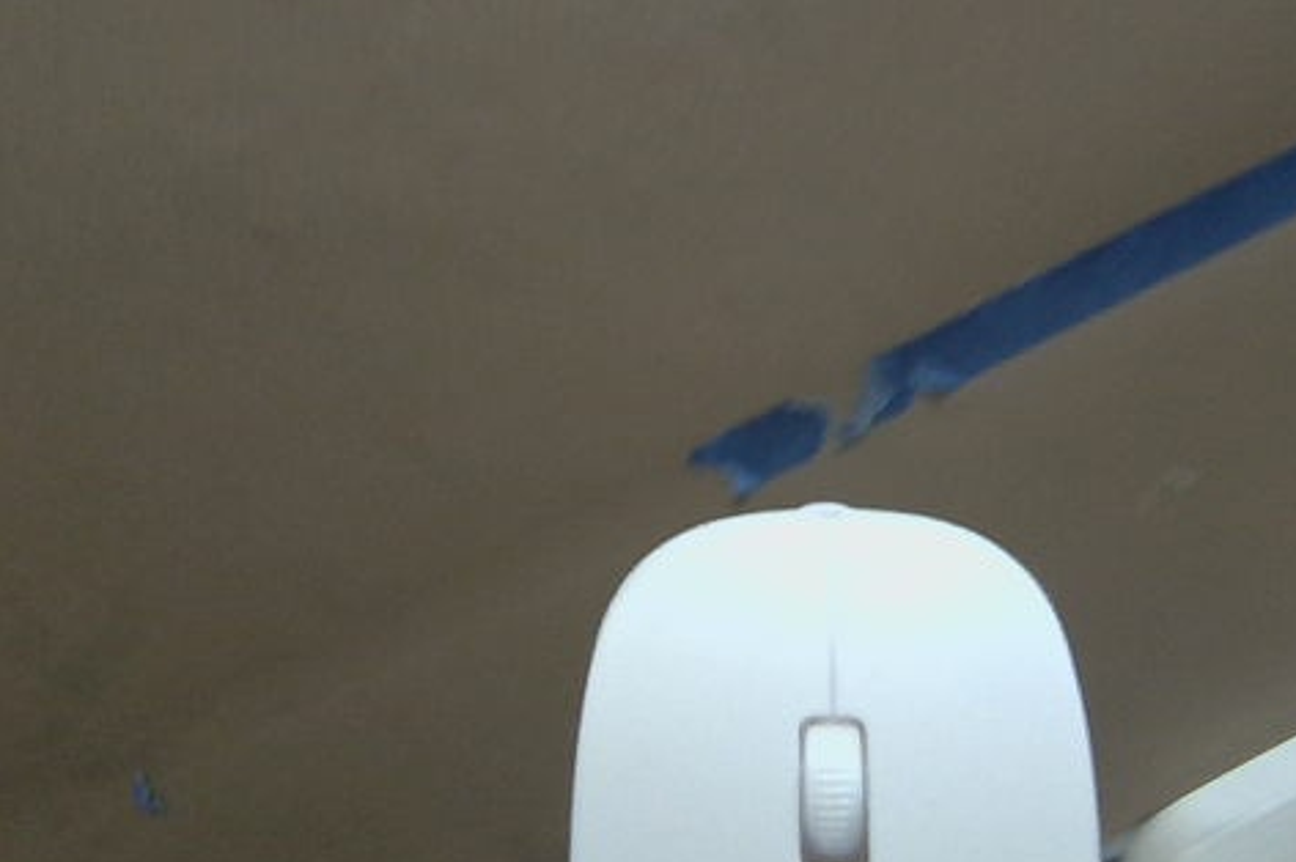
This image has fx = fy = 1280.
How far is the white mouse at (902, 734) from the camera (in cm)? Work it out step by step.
True span: about 4.7 cm
Edge pixels: (580, 734), (1085, 734)
Apparent span = 1085 - 580 = 505 px
Depth = focal length * true span / apparent span = 1280 * 4.7 / 505 = 11.9 cm
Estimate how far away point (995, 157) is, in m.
0.20
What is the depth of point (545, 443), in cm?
19.7
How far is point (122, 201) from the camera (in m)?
0.19
